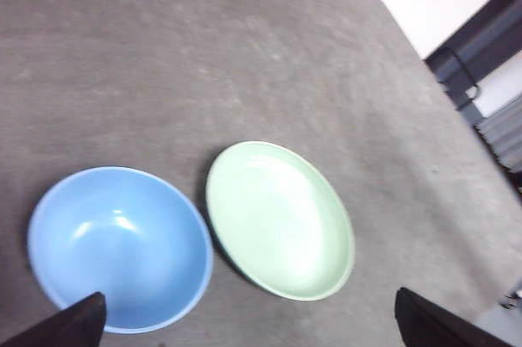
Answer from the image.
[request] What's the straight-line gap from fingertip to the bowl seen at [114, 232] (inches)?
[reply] 10.3 inches
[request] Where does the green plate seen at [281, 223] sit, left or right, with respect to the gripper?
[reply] right
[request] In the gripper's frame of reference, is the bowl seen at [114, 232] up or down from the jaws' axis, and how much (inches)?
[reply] down by 2.9 inches
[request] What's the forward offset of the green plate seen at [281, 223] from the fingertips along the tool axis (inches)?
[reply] 12.6 inches
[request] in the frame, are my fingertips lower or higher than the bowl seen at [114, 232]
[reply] lower
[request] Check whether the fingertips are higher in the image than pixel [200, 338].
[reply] yes
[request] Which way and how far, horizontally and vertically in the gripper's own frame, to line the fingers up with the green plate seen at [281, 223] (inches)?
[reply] right by 1.3 inches, down by 4.3 inches
